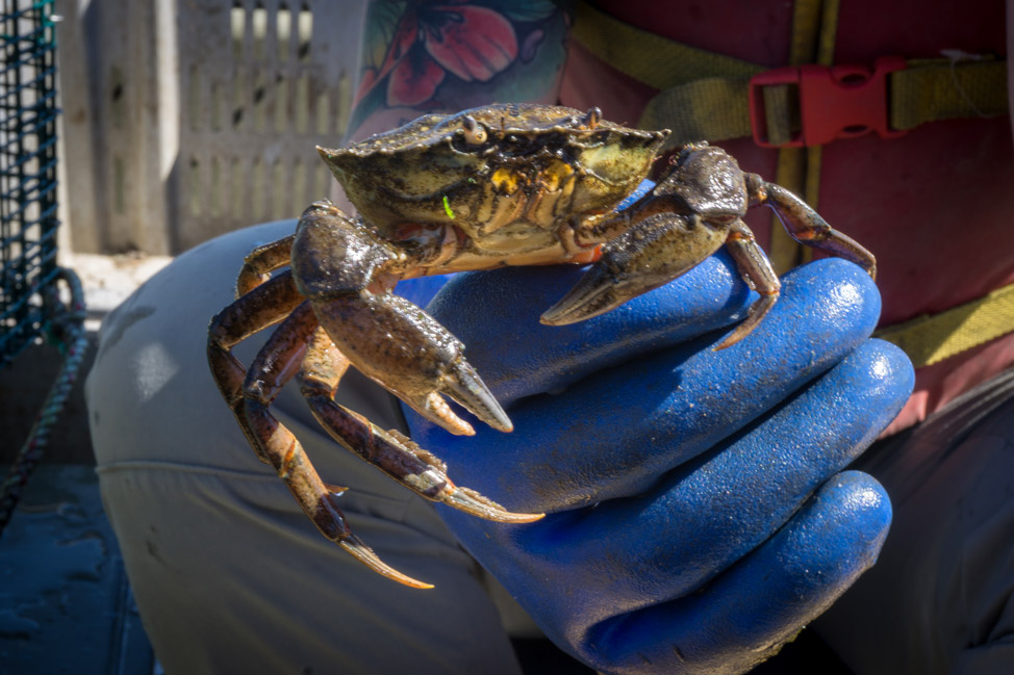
What's the depth of the green crab seen at x=467, y=229 in this frame? -> 37 centimetres
